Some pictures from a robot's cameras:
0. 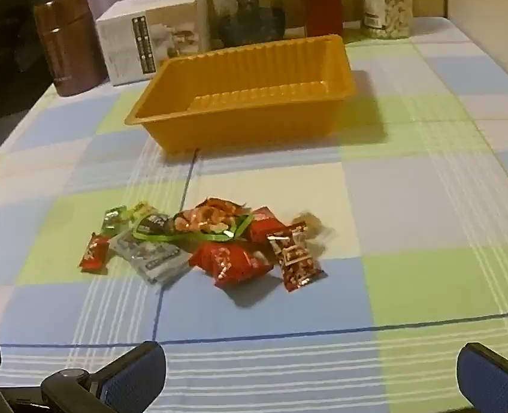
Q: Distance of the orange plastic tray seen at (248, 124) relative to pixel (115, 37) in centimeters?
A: 38
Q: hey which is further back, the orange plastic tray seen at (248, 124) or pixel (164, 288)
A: orange plastic tray seen at (248, 124)
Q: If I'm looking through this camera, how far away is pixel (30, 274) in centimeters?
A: 44
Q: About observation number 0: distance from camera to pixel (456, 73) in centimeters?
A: 62
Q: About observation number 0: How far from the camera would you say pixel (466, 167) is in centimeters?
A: 44
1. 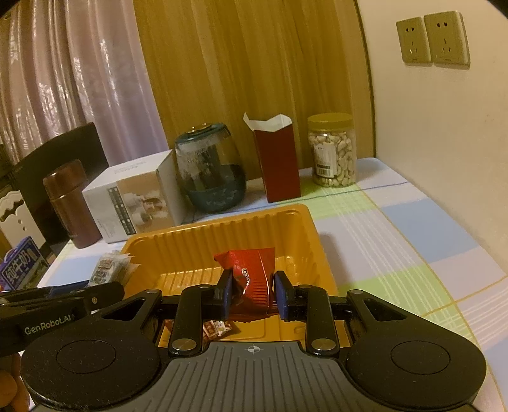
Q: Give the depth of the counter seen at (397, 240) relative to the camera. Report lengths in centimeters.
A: 30
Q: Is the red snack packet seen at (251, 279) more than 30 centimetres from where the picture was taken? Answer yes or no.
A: no
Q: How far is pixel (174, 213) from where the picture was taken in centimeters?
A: 45
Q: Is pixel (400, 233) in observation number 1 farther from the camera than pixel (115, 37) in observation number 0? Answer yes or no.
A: no
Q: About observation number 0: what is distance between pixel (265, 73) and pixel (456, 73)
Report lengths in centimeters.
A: 29
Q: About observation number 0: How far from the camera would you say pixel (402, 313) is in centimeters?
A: 32
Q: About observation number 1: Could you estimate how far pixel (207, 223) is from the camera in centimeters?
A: 32
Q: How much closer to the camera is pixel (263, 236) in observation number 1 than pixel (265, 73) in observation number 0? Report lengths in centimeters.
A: 34
